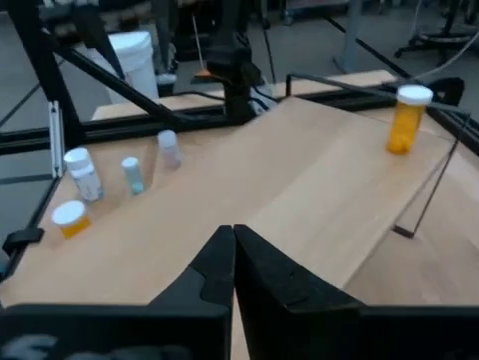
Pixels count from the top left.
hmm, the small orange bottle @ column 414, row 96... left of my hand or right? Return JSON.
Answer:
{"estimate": "right"}
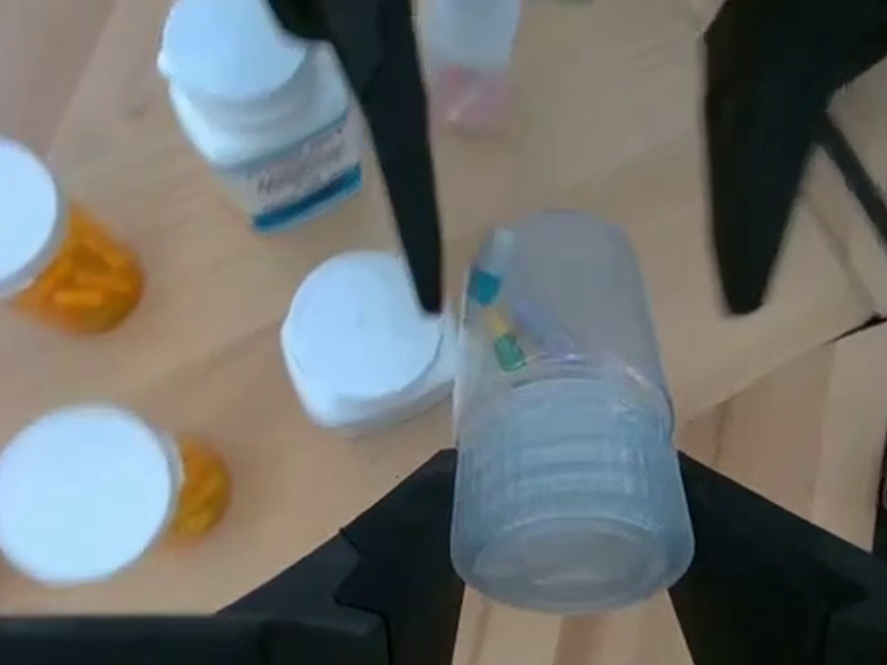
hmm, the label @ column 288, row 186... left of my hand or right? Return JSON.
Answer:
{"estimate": "left"}
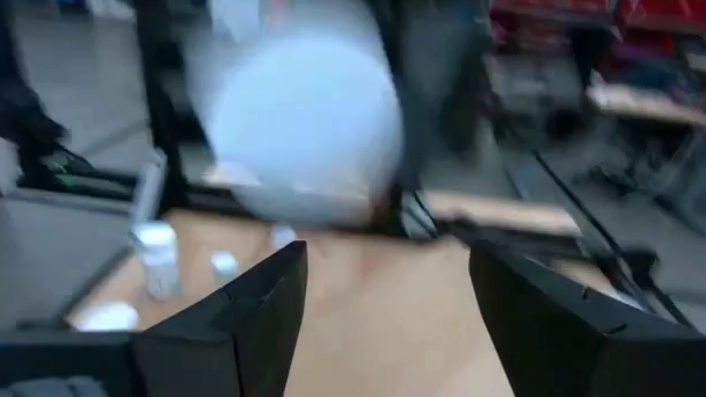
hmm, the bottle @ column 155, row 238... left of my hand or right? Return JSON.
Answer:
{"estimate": "left"}
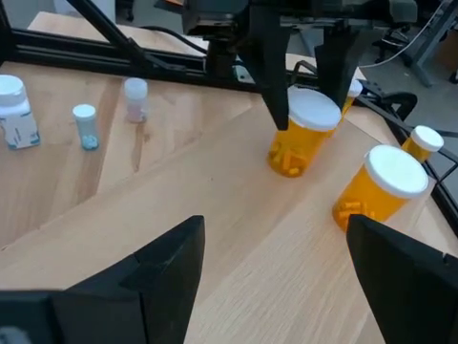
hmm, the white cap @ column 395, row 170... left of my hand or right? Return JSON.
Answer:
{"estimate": "right"}
